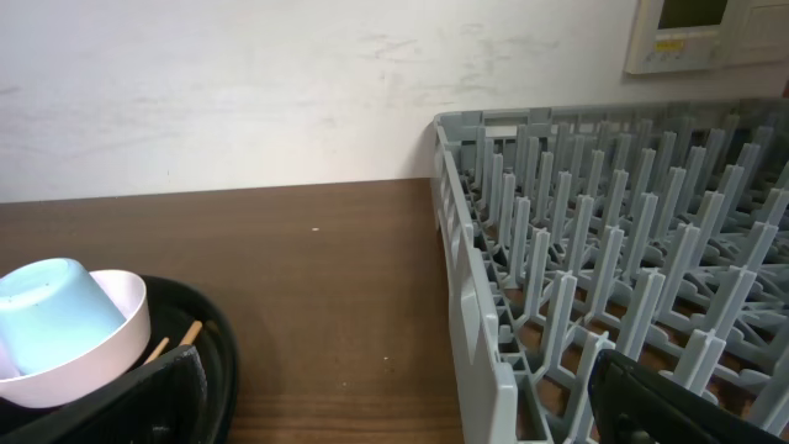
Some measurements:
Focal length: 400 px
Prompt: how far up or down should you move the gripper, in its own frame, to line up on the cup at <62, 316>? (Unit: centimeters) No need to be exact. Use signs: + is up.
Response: -11

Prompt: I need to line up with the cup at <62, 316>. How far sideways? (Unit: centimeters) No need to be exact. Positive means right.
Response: -24

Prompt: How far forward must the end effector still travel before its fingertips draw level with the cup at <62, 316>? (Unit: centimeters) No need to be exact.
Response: 15

